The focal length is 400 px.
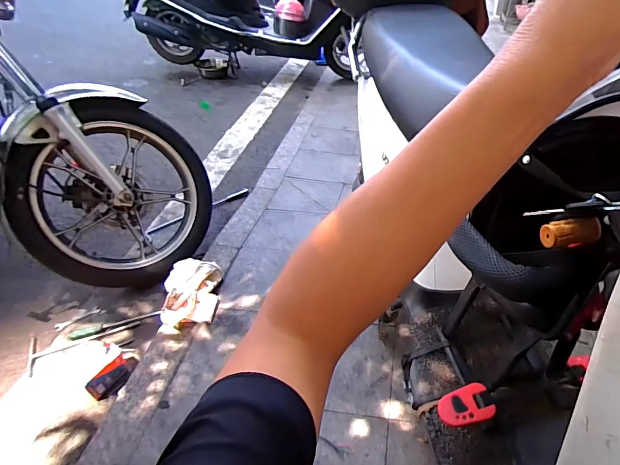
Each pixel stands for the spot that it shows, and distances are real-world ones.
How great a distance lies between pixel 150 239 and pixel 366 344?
0.93m

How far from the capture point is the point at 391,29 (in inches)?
35.12

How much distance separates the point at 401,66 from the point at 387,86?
44 mm

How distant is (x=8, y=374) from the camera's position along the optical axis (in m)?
1.17

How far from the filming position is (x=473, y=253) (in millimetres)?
479

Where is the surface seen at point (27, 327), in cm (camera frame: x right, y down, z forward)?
(-83.1, 29.2, 129.8)

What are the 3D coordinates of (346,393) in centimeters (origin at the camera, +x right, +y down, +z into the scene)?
(10.2, 43.0, 103.3)

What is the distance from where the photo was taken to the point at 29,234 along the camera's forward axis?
4.159ft

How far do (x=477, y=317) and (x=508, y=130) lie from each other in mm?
707

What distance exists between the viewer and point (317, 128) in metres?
2.29

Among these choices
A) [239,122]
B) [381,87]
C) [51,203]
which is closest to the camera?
[381,87]

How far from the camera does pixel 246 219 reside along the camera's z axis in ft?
5.46

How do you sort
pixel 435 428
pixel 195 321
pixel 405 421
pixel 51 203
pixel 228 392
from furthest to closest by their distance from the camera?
pixel 51 203 > pixel 195 321 > pixel 405 421 > pixel 435 428 > pixel 228 392

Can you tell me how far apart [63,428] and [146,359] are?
0.786ft

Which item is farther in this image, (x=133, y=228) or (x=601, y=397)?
(x=133, y=228)

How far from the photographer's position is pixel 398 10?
954 millimetres

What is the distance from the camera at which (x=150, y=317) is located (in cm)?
129.5

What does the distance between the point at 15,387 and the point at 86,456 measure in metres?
0.28

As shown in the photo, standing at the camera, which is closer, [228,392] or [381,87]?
[228,392]

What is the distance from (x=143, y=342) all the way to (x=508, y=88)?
1.26m

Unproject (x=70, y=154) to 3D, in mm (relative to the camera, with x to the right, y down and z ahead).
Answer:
(-713, -229, 1347)

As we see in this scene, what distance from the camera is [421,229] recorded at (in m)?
0.25
